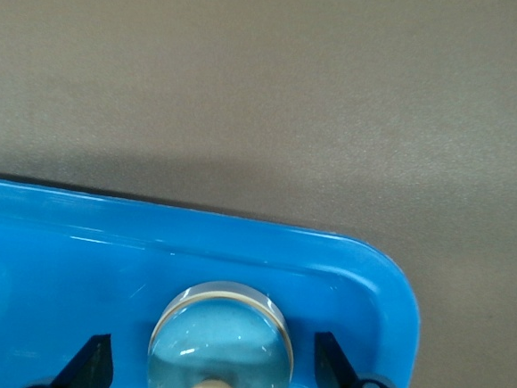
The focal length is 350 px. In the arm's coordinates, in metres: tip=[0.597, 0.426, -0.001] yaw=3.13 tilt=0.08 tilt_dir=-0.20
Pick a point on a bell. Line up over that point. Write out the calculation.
Bell: pixel (215, 378)
Going straight down, the gripper lands at: (212, 339)
Gap right in the image: about 0.007 m
Gap up in the image: about 0.004 m
Image right, in the arm's axes = (cos(yaw), sin(yaw)) = (cos(3.13), sin(3.13)) = (-1.000, 0.012)
Image up, in the arm's axes = (-sin(yaw), cos(yaw)) = (-0.012, -1.000)
Move = gap right * image right + gap up * image up = 0.007 * (-1.000, 0.012) + 0.004 * (-0.012, -1.000) = (-0.007, -0.004) m
New position = tip + move = (0.597, 0.426) + (-0.007, -0.004) = (0.590, 0.422) m
Distance to move = sqrt((-0.007)^2 + (-0.004)^2) = 0.008 m
Lined up before moving (within 0.02 m)? 0.008 < 0.02, so yes
